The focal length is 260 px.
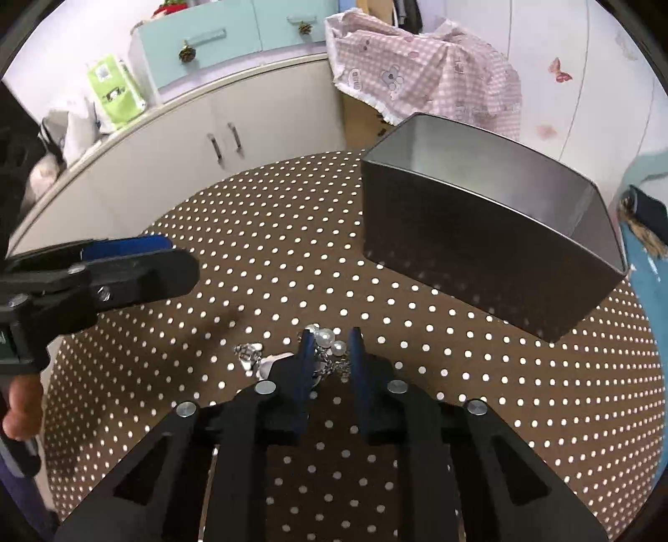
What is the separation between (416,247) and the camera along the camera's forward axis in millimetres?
129

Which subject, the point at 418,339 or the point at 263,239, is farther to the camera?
the point at 263,239

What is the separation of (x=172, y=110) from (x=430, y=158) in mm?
672

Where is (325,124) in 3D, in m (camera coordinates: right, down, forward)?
(-0.011, -0.588, 0.870)

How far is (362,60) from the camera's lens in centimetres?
61.3

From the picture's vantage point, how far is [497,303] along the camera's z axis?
11.9cm

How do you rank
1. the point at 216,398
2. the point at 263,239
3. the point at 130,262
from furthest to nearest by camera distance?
the point at 263,239, the point at 216,398, the point at 130,262

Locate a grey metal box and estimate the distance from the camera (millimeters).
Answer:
(480,267), 111 millimeters

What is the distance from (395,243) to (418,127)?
0.095m

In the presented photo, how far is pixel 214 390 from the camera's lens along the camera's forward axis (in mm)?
119

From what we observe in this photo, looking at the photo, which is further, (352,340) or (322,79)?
(322,79)

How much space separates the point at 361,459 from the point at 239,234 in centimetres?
17.2

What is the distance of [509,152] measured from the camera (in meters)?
0.130

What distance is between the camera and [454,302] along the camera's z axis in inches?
5.35

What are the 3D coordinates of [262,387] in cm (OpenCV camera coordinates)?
(-2.1, 3.5, 7.5)

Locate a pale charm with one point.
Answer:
(278, 357)

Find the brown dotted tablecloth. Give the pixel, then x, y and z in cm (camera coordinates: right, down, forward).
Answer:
(292, 259), at (-2.3, -1.2, 16.8)

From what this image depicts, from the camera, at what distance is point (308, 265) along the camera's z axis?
164mm

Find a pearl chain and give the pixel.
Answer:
(330, 340)

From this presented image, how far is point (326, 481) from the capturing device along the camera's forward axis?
8.9 centimetres

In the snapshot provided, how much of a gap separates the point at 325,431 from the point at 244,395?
0.054 metres
